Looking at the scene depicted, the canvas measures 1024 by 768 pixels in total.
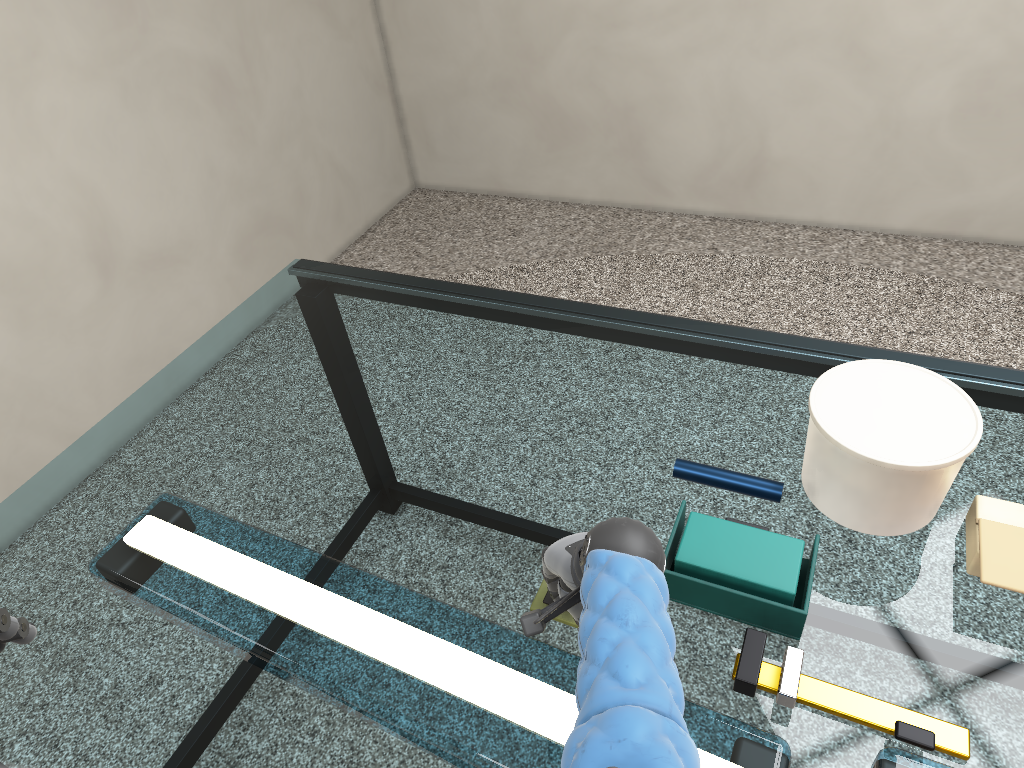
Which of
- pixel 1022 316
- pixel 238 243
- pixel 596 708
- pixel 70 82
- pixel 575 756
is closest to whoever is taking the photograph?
pixel 575 756

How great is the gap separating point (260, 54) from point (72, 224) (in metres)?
1.018

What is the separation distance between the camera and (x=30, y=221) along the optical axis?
204.7 cm

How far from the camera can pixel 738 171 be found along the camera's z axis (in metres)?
3.014

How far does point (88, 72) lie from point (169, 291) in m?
0.735

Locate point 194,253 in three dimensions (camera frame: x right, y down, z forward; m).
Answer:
(-1.178, -0.484, 2.590)

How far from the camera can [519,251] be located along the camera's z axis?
124.53 inches

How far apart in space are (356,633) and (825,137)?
2.768 m

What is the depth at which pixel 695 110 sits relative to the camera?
2.926 m

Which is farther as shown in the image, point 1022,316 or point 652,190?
point 652,190

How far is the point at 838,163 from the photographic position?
2823mm

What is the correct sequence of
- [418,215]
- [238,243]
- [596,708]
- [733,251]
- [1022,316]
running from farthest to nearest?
1. [418,215]
2. [733,251]
3. [238,243]
4. [1022,316]
5. [596,708]

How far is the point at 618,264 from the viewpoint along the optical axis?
2982 mm

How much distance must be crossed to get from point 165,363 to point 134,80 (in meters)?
0.959

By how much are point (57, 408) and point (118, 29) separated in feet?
3.954

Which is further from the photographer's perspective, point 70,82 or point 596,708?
point 70,82

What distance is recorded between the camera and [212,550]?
87.4 cm

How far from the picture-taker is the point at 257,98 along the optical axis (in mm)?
2717

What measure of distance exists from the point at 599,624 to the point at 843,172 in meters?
2.874

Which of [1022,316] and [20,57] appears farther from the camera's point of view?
[1022,316]

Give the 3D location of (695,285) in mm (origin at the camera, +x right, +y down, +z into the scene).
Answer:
(735, -395, 2796)

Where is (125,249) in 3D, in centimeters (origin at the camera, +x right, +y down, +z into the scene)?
(-129.4, -45.0, 233.7)

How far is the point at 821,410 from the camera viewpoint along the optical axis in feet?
2.758
